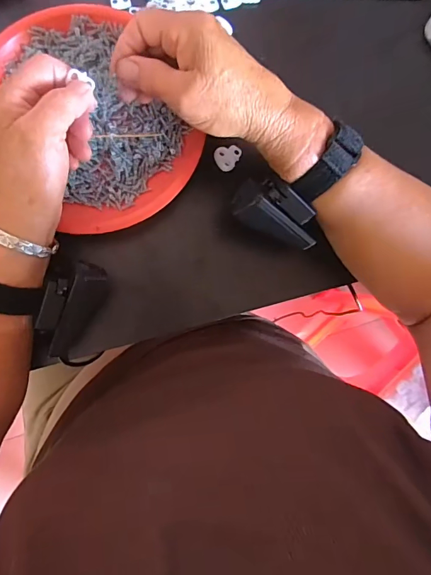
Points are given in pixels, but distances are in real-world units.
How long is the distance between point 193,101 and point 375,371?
0.652 meters

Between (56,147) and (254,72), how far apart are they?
0.140m

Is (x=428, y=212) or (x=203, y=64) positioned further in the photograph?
(x=428, y=212)

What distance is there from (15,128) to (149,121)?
5.57 inches

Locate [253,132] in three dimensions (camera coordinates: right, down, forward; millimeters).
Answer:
(25, -110, 277)

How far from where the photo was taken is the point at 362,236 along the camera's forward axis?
0.315m

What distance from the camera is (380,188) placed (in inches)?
11.54

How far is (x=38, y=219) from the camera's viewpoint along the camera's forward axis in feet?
0.777

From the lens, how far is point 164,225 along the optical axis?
1.115 ft

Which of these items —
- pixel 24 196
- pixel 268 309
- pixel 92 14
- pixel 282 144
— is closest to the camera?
pixel 24 196

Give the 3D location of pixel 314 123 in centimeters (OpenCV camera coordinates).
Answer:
(6.7, -11.5, 27.9)

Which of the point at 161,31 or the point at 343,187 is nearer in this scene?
the point at 161,31

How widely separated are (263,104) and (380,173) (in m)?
0.098

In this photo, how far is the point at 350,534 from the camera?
0.191m

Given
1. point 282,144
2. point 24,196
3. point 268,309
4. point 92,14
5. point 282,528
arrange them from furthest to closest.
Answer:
point 268,309, point 92,14, point 282,144, point 24,196, point 282,528

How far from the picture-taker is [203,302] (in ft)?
1.164

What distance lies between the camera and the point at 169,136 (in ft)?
1.080

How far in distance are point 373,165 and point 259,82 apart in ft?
0.329

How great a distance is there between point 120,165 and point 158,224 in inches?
2.34

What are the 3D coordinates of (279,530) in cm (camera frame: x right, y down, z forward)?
(2.8, 11.1, 20.0)

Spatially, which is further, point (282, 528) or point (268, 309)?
point (268, 309)

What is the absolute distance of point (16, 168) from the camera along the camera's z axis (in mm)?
217

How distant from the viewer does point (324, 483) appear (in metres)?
0.211
